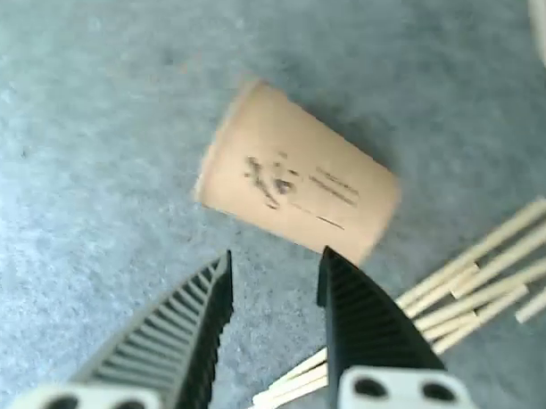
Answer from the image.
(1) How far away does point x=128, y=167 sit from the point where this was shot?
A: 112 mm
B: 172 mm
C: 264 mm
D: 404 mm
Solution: C
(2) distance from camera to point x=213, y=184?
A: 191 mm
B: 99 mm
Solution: A
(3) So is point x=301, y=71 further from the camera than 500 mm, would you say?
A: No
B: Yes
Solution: A
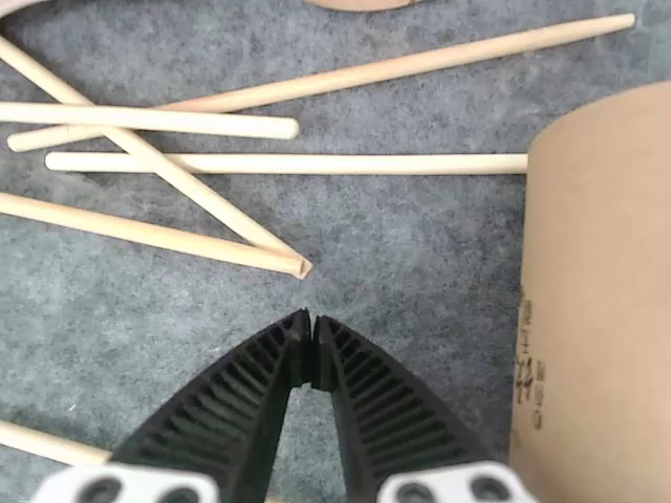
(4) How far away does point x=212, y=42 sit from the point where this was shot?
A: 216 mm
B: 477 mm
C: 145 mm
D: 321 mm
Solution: C
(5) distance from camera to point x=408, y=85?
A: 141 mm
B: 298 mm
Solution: A
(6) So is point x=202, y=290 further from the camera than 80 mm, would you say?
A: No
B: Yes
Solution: B
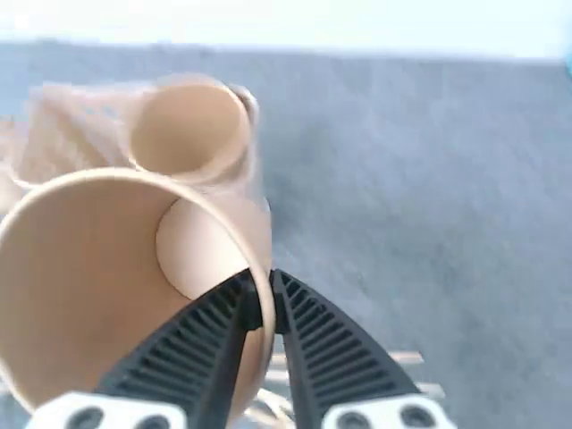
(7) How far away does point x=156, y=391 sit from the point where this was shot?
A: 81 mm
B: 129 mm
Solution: A
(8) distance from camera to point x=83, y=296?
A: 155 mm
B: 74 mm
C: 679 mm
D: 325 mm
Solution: A
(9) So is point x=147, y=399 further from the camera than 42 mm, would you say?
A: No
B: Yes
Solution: B
